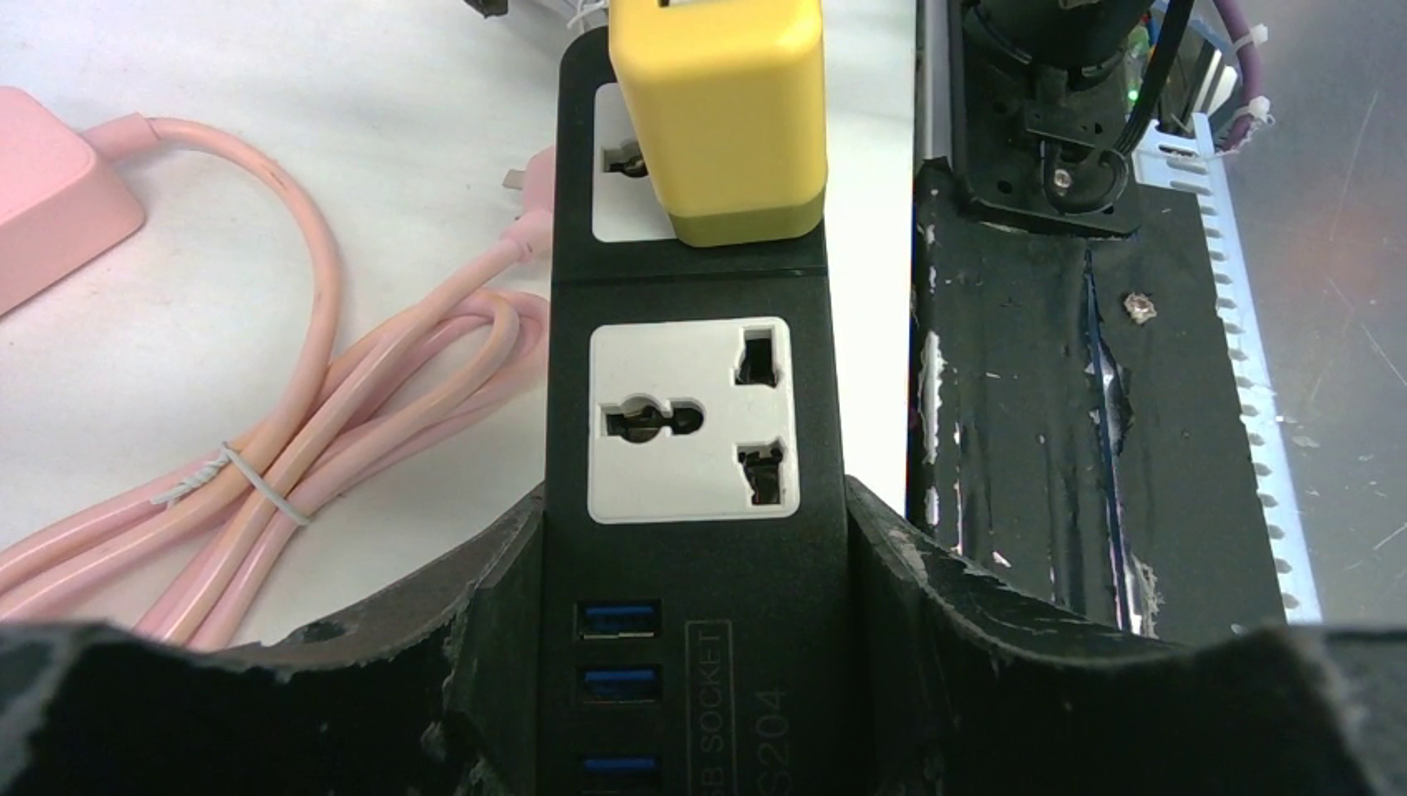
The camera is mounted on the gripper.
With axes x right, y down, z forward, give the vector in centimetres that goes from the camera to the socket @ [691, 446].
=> (-0.4, 0.7, 11.6)
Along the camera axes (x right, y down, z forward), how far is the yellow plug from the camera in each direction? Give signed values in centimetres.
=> (0.0, -3.9, 8.2)
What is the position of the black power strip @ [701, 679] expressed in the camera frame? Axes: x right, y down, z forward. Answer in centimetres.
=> (-0.2, 4.2, 10.7)
